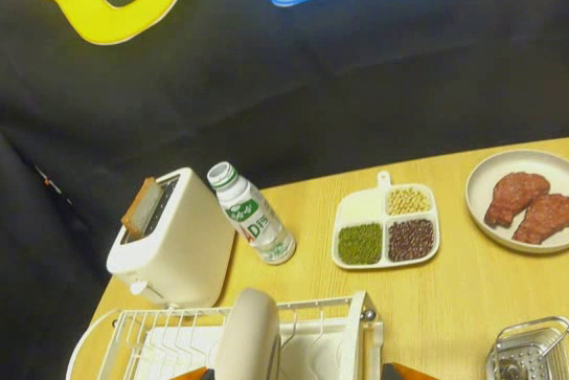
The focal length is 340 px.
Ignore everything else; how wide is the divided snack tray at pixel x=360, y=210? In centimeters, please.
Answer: Probably around 16 centimeters.
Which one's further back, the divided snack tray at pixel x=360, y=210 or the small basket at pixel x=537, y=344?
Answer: The divided snack tray is farther.
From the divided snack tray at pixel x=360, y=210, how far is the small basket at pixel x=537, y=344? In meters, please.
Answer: Around 0.35 meters.
